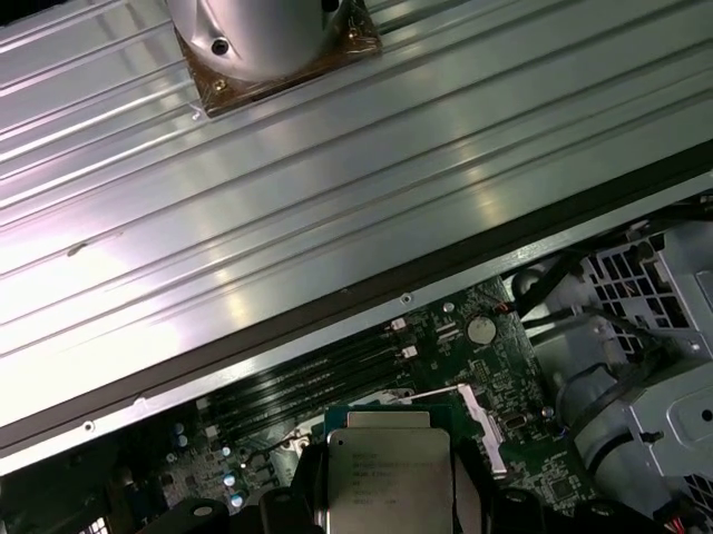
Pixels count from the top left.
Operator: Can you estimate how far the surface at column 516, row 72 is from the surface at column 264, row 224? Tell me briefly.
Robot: Approximately 24.7 cm.
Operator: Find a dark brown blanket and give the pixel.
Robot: This photo doesn't show any dark brown blanket.
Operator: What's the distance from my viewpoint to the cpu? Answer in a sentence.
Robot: The camera is 15.0 cm from the cpu.
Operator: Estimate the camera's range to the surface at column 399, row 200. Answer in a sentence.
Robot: The camera is 36.4 cm from the surface at column 399, row 200.
